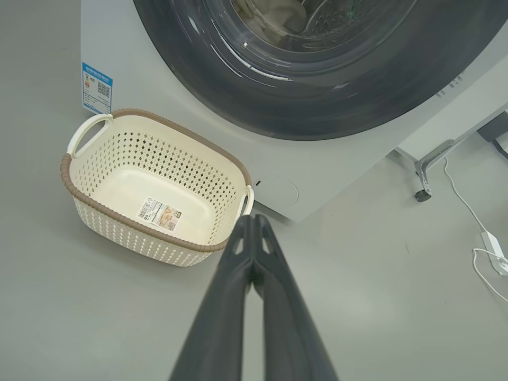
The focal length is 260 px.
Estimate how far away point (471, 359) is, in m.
0.72
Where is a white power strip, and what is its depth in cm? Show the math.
Location: (491, 244)
Endpoints: (486, 231), (505, 275)
Size in the image = √((505 - 486)² + (275 - 231)²) = 48 px
Physical size ≈ 22.7 cm
Distance = focal length × physical size / size in the image = 260 × 22.7 / 48 = 123.0 cm
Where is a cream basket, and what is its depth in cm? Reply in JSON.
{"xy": [145, 159], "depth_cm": 56.9}
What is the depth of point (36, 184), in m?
0.47
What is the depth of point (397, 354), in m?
0.61
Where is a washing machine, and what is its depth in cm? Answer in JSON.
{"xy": [306, 81], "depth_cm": 40.8}
